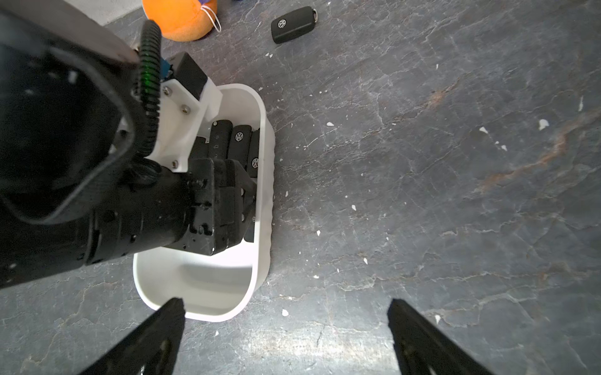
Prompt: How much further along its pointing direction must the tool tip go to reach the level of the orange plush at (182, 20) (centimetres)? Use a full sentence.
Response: The remaining forward travel before the fingers are even with the orange plush at (182, 20) is 32.0 centimetres.

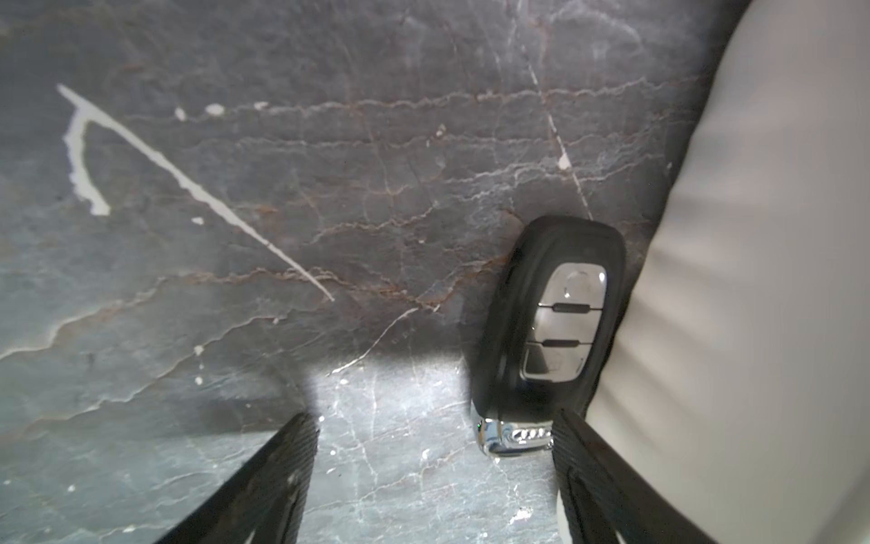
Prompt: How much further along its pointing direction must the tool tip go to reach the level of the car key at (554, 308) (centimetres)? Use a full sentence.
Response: The remaining forward travel before the fingers are even with the car key at (554, 308) is 0.9 centimetres.

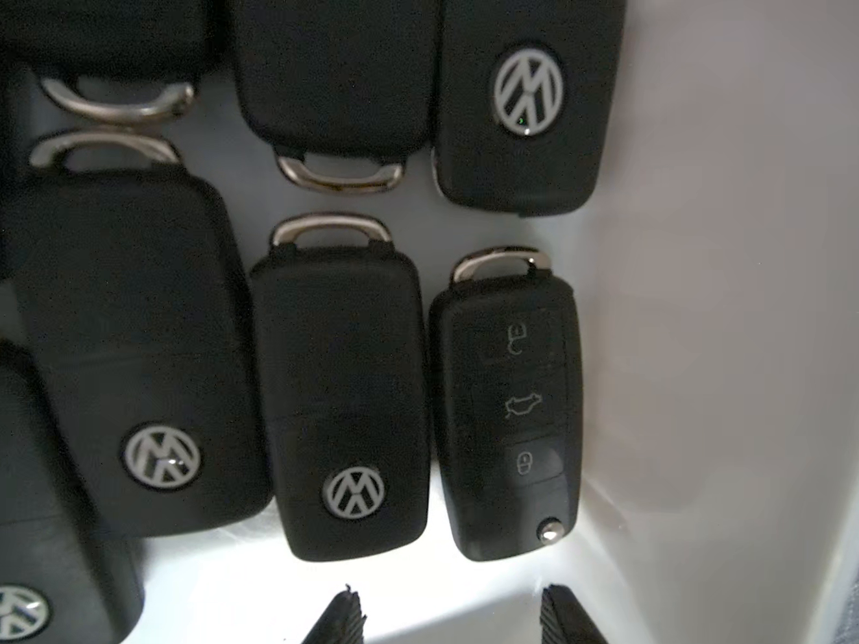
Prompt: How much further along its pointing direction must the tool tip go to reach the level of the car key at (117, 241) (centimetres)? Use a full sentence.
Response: The remaining forward travel before the fingers are even with the car key at (117, 241) is 0.8 centimetres.

